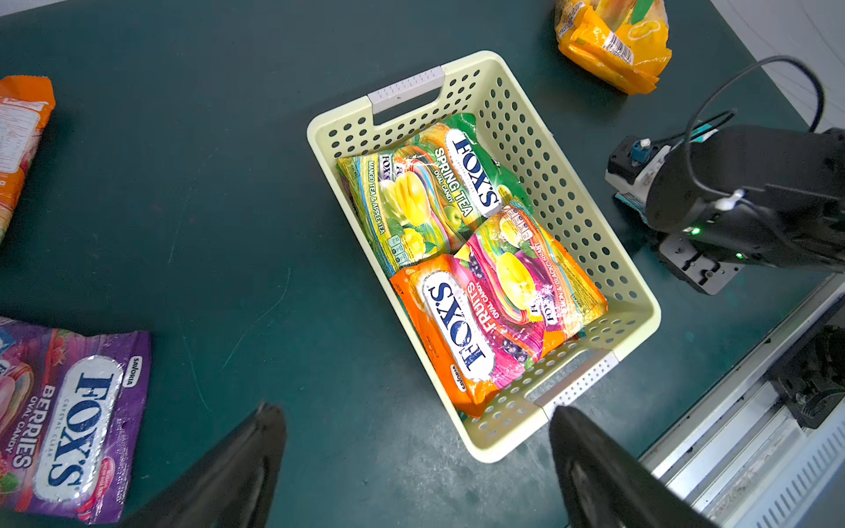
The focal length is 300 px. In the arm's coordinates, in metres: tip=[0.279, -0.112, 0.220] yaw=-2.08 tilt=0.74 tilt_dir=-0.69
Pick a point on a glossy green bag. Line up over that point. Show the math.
Glossy green bag: pixel (426, 192)
Spot straight below the gripper: (385, 366)
Offset right in the picture ≈ 0.036 m
Offset up in the picture ≈ 0.157 m
Picture right, in the arm's axes = (cos(yaw), sin(yaw)) = (cos(-2.08), sin(-2.08)) = (-0.487, -0.873)
Picture up, in the arm's axes = (-sin(yaw), cos(yaw)) = (0.873, -0.487)
Move = offset right * picture right + offset up * picture up = 0.036 * (-0.487, -0.873) + 0.157 * (0.873, -0.487) = (0.120, -0.108) m
Target = tip + move = (0.279, -0.112) + (0.120, -0.108) = (0.399, -0.220) m
Length of the move = sqrt(0.120^2 + (-0.108)^2) = 0.161 m
Already lined up (within 0.02 m)? 0.161 >= 0.02, so no
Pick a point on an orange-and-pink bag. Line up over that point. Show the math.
Orange-and-pink bag: pixel (493, 319)
Spot straight below the gripper: (385, 366)
Offset right in the picture ≈ 0.094 m
Offset up in the picture ≈ 0.040 m
Picture right, in the arm's axes = (cos(yaw), sin(yaw)) = (cos(-2.08), sin(-2.08)) = (-0.487, -0.873)
Picture up, in the arm's axes = (-sin(yaw), cos(yaw)) = (0.873, -0.487)
Move = offset right * picture right + offset up * picture up = 0.094 * (-0.487, -0.873) + 0.040 * (0.873, -0.487) = (-0.011, -0.102) m
Target = tip + move = (0.279, -0.112) + (-0.011, -0.102) = (0.268, -0.214) m
Length of the move = sqrt((-0.011)^2 + (-0.102)^2) = 0.103 m
Already lined up (within 0.02 m)? 0.103 >= 0.02, so no
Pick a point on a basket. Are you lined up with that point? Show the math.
Basket: pixel (562, 183)
Spot straight below the gripper: (385, 366)
Offset right in the picture ≈ 0.167 m
Offset up in the picture ≈ 0.162 m
Picture right, in the arm's axes = (cos(yaw), sin(yaw)) = (cos(-2.08), sin(-2.08)) = (-0.487, -0.873)
Picture up, in the arm's axes = (-sin(yaw), cos(yaw)) = (0.873, -0.487)
Move = offset right * picture right + offset up * picture up = 0.167 * (-0.487, -0.873) + 0.162 * (0.873, -0.487) = (0.060, -0.225) m
Target = tip + move = (0.279, -0.112) + (0.060, -0.225) = (0.339, -0.337) m
Length of the move = sqrt(0.060^2 + (-0.225)^2) = 0.233 m
Lined up (within 0.02 m)? 0.233 >= 0.02, so no
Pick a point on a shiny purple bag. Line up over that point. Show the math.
Shiny purple bag: pixel (78, 420)
Spot straight below the gripper: (385, 366)
Offset right in the picture ≈ -0.234 m
Offset up in the picture ≈ -0.032 m
Picture right, in the arm's axes = (cos(yaw), sin(yaw)) = (cos(-2.08), sin(-2.08)) = (-0.487, -0.873)
Picture up, in the arm's axes = (-sin(yaw), cos(yaw)) = (0.873, -0.487)
Move = offset right * picture right + offset up * picture up = -0.234 * (-0.487, -0.873) + (-0.032) * (0.873, -0.487) = (0.086, 0.220) m
Target = tip + move = (0.279, -0.112) + (0.086, 0.220) = (0.365, 0.108) m
Length of the move = sqrt(0.086^2 + 0.220^2) = 0.236 m
Already lined up (within 0.02 m)? 0.236 >= 0.02, so no
